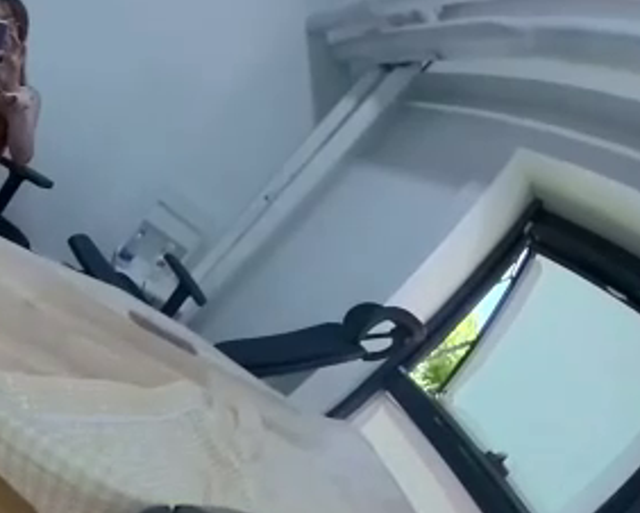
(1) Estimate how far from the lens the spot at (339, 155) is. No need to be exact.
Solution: 1.6 m from the camera.
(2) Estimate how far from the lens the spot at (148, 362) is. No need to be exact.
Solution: 0.3 m from the camera.
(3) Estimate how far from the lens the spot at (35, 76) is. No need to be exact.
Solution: 1.1 m from the camera.
